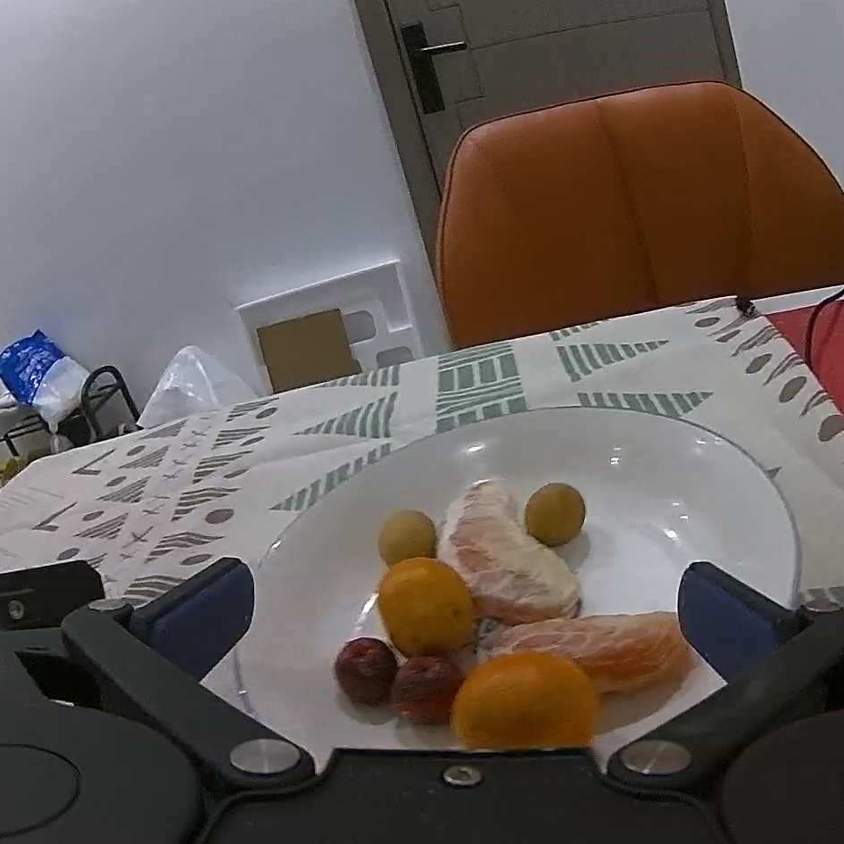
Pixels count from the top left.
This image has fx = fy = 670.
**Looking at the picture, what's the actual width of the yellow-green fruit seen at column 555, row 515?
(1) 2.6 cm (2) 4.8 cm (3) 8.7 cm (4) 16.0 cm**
(1) 2.6 cm

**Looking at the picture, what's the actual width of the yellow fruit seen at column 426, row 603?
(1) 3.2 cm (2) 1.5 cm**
(1) 3.2 cm

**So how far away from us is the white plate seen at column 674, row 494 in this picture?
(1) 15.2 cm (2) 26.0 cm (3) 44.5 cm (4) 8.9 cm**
(2) 26.0 cm

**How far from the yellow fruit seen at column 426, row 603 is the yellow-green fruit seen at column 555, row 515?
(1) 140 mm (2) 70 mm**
(2) 70 mm

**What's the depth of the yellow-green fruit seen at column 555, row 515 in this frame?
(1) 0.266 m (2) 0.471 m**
(1) 0.266 m

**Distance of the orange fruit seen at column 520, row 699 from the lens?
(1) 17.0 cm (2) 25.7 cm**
(1) 17.0 cm

